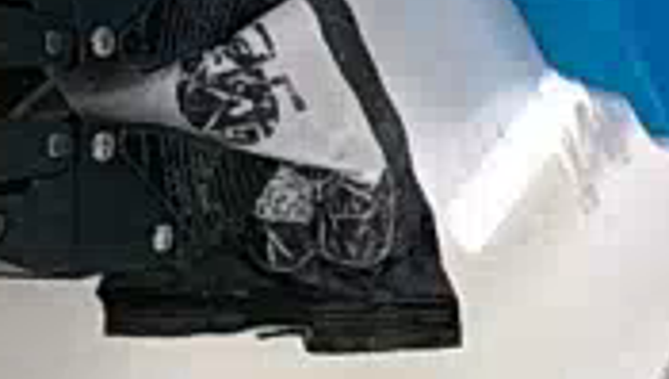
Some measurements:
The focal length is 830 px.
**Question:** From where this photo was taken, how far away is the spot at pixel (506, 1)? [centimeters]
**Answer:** 37.6 cm

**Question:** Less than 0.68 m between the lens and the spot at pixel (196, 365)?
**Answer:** yes

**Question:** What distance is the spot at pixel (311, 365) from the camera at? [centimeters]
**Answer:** 33.7 cm

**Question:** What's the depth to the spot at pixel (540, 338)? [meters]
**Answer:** 0.414 m

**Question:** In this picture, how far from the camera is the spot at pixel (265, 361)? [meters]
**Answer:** 0.324 m

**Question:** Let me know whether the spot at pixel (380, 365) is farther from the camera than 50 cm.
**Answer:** no

